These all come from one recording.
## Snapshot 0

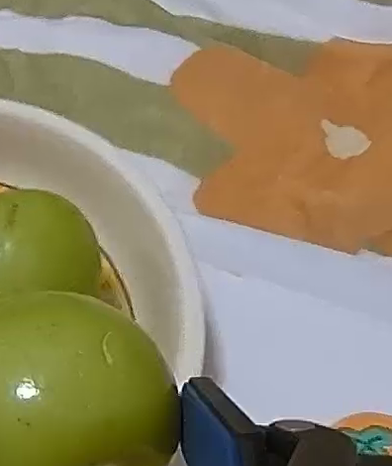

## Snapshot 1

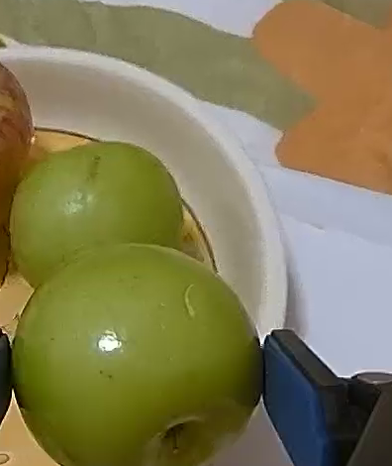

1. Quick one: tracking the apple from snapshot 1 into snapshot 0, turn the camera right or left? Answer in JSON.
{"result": "left"}
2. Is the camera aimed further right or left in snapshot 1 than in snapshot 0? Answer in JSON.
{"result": "left"}
